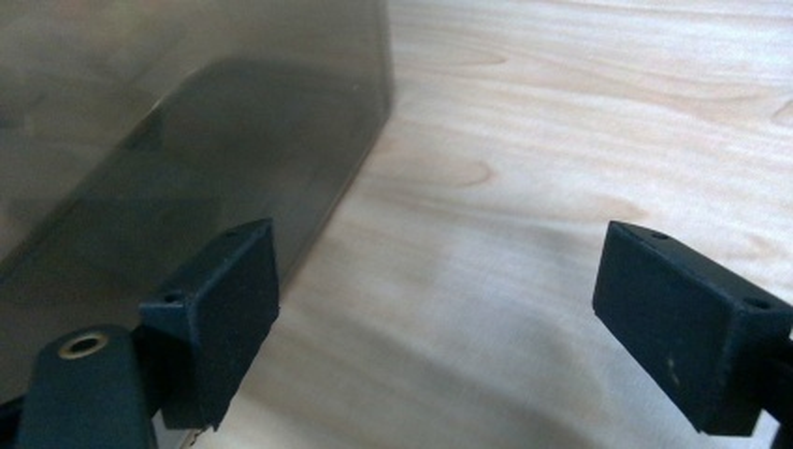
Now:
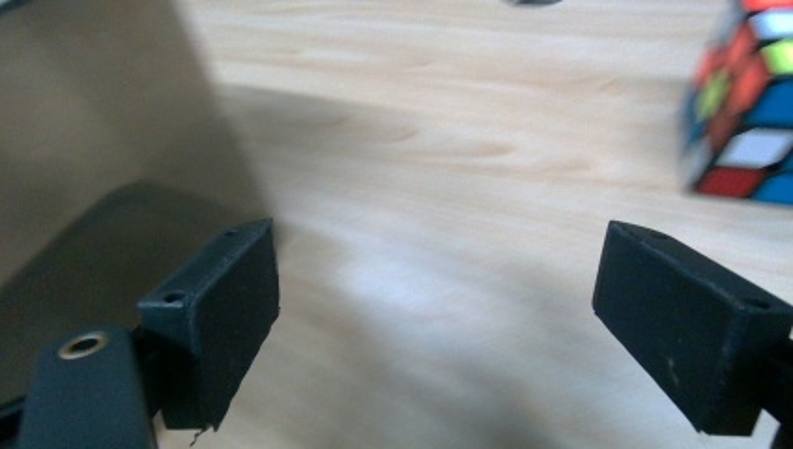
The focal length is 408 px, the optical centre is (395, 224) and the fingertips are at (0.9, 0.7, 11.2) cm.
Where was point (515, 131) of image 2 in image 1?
[643, 184]
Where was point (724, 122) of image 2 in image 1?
out of view
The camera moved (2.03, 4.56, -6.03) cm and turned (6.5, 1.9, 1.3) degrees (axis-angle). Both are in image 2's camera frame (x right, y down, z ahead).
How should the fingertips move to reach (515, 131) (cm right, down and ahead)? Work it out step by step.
Same point in image 1: (643, 184)
Lens distortion: small
With the camera's turn undone = (643, 184) rotated by (-6.5, -1.9, -1.3) degrees = (623, 225)
Disparity in x = 623 - 515 = 108 px
Pixels from centre = 623 - 395 = 228 px
Depth = (focal length * move right - pixels from centre * move ahead) / disparity = (408 * 2.03 - 228 * (-6.03)) / 108 = (828.24 - (-1374.84)) / 108 = 2203.08 / 108 = 20.4 cm
Right of the camera = (x - centre x) * depth / focal length = (515 - 395) * 20.4 / 408 = 6.0 cm
Down from the camera = (y - centre y) * depth / focal length = (131 - 224) * 20.4 / 408 = -4.6 cm
Offset = (right, down, depth) - fingertips = (6.0, -4.6, 20.4) - (0.9, 0.7, 11.2) = (5.1, -5.3, 9.2) cm
Between the fingers? no
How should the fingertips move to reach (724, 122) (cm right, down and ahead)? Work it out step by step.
Same point in image 1: out of view, so can't triangulate
Depth ~ 14.3 cm
Right of the camera ~ 11.7 cm
Down from the camera ~ -3.6 cm
Offset = (right, down, depth) - fingertips = (11.7, -3.6, 14.3) - (0.9, 0.7, 11.2) = (10.8, -4.3, 3.1) cm
Between the fingers? no
